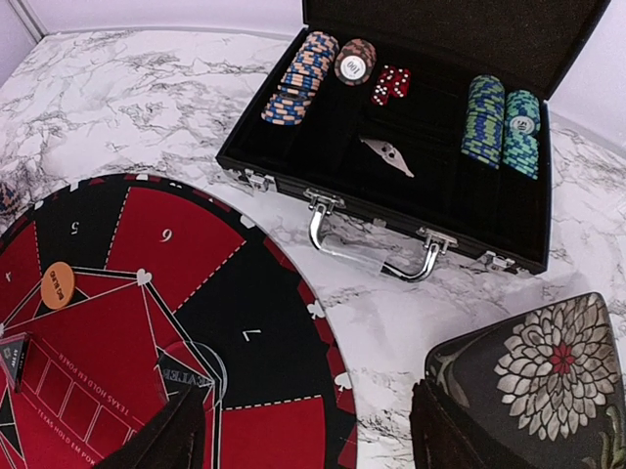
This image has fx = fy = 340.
Query: How do I reposition the tool tip sideways and up or down so it's aimed at the black case at x=526, y=43 in centimeters?
Result: 22.6 centimetres to the right and 14.9 centimetres up
Query: Which way is the orange disc at x=60, y=280 from the gripper, left or right?
Result: left
Query: depth of the orange disc at x=60, y=280
[centimeters]
Result: 27.4 centimetres
Query: Along the gripper's pointing direction, how far is the fingertip plane from the black case at x=526, y=43 in centimeters?
Result: 25.1 centimetres
